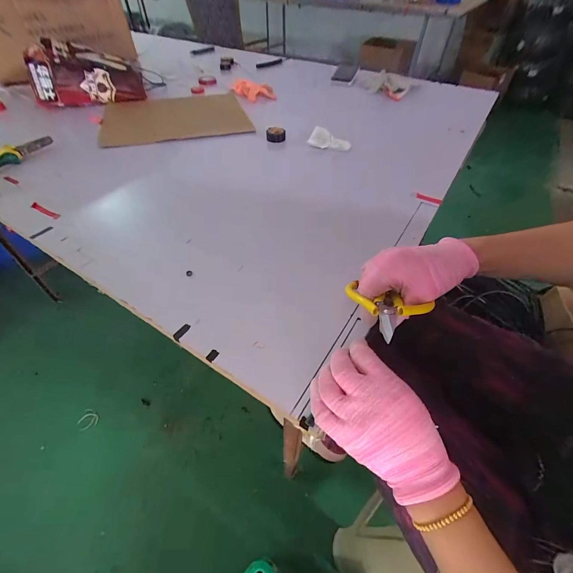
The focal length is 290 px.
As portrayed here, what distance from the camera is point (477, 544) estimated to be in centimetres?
22.4

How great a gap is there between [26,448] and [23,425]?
0.252 feet

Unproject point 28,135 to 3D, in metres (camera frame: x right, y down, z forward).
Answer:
(-0.740, -0.434, 0.827)

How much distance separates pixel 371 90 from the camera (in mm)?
933

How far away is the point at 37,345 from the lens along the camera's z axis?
44.25 inches

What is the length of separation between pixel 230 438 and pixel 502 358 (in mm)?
836

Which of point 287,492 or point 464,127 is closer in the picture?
point 287,492

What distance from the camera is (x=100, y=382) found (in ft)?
3.242

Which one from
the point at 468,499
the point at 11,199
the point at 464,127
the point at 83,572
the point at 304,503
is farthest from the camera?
the point at 464,127

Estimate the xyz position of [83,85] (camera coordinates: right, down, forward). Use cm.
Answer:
(-56.4, -56.1, 80.2)

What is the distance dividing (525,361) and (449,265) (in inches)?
8.09

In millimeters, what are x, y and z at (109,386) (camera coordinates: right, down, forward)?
(-600, 340, 977)

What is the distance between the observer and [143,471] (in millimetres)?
841

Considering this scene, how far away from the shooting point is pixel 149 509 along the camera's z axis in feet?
2.638

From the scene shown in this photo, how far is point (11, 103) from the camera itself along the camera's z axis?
2.723 feet

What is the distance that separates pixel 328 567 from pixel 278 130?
1.096 meters

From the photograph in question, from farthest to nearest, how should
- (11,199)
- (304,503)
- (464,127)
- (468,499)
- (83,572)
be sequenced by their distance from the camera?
(464,127) → (304,503) → (83,572) → (11,199) → (468,499)

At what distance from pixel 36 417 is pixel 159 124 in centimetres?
100.2

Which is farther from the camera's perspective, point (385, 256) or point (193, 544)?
point (193, 544)

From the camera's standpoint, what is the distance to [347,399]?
246 mm

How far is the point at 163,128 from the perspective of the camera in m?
0.909

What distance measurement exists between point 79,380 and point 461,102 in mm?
1781

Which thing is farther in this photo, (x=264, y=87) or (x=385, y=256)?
(x=264, y=87)
